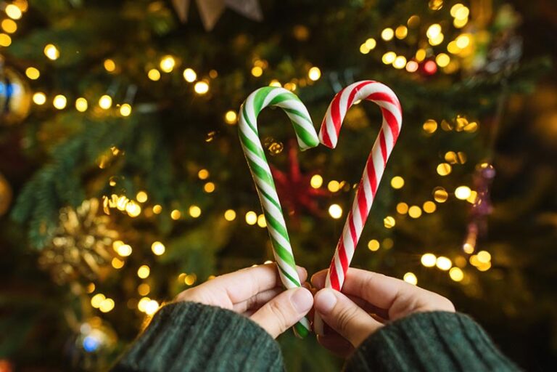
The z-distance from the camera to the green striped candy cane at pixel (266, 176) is 36.5 cm.
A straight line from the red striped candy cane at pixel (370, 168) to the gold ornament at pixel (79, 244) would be 27.5 cm long.
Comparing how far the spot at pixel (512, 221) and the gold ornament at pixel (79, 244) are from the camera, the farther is the spot at pixel (512, 221).
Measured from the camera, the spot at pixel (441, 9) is 46.2 cm away.
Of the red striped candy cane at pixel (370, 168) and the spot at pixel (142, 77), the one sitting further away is the spot at pixel (142, 77).
